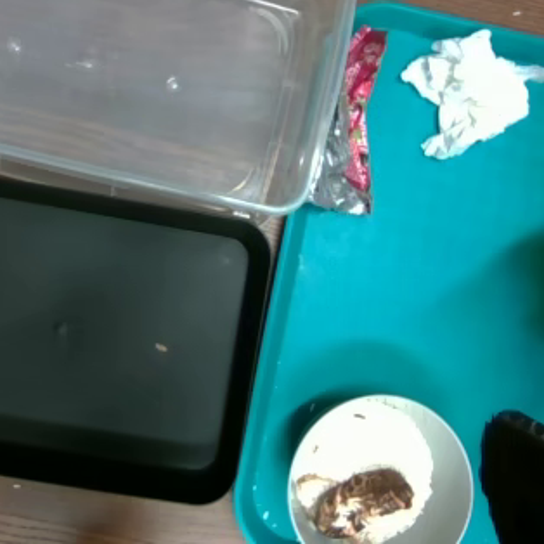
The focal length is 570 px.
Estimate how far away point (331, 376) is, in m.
0.407
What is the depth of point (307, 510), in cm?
38.5
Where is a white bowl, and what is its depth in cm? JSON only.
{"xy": [454, 508], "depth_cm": 37.2}
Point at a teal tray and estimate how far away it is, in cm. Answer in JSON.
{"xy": [428, 293], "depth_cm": 41.6}
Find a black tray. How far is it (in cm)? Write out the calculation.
Position in the image: (51, 309)
Edges: (17, 476), (67, 191)
Span in the image = sqrt((67 - 17)^2 + (476 - 191)^2) = 289 px
Real span ≈ 19.8 cm
Distance from the camera = focal length * real span / span in the image = 570 * 19.8 / 289 = 39.1 cm
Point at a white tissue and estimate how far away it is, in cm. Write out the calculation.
Position in the image: (470, 82)
Edges: (449, 39), (498, 134)
Span in the image = sqrt((498 - 449)^2 + (134 - 39)^2) = 107 px
Real span ≈ 7.8 cm
Distance from the camera = focal length * real span / span in the image = 570 * 7.8 / 107 = 41.6 cm
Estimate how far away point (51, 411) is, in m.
0.390
